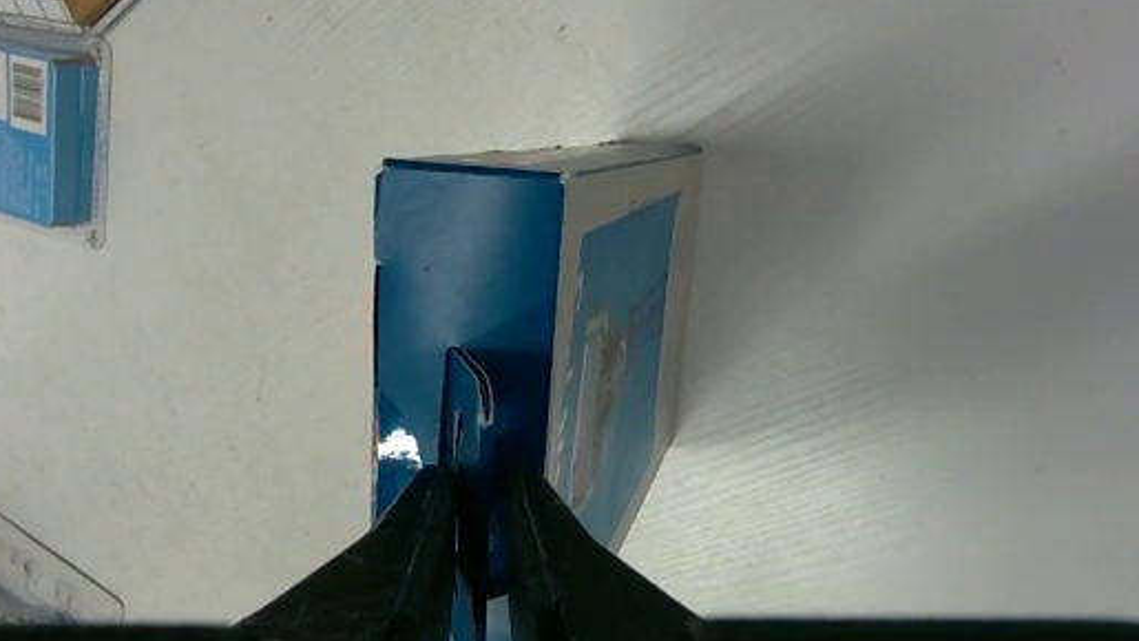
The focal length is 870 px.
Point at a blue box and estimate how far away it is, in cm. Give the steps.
Position in the image: (27, 102)
Edge pixels: (19, 216), (26, 46)
Size in the image = √((26 − 19)² + (216 − 46)²) = 170 px
Actual size ≈ 8.0 cm
Distance from the camera = focal length × actual size ÷ size in the image = 870 × 8.0 ÷ 170 = 40.9 cm
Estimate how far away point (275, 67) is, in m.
0.369
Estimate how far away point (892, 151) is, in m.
0.279
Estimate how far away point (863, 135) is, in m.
0.282
